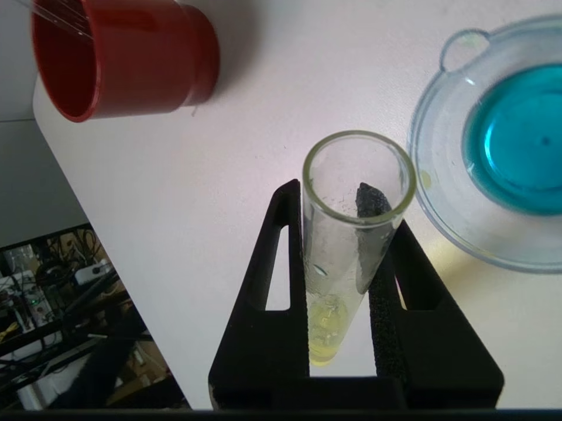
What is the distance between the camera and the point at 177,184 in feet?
1.12

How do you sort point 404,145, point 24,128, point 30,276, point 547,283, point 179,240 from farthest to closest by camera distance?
point 30,276, point 24,128, point 179,240, point 404,145, point 547,283

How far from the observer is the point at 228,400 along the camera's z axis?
0.07 m

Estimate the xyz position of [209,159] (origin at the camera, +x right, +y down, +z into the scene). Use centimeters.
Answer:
(-5.7, -4.1, 30.6)

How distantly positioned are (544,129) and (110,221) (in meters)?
0.43

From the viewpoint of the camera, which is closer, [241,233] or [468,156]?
[468,156]

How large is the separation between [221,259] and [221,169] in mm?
79

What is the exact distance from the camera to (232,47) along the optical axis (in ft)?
0.86

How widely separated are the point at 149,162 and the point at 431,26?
27.5 cm

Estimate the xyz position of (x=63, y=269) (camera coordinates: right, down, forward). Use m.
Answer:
(-1.490, 0.408, 2.651)

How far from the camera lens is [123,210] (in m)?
0.42

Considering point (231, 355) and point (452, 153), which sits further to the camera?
point (452, 153)

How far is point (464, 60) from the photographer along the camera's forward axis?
138 mm

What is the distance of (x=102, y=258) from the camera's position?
7.997 ft

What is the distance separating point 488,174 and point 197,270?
26.2cm

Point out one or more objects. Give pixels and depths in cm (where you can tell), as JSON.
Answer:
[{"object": "dark-red cup", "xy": [121, 58], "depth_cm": 20.7}, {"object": "beaker", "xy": [448, 192]}]

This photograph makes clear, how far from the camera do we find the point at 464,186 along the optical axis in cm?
18.3

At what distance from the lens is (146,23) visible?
0.22m
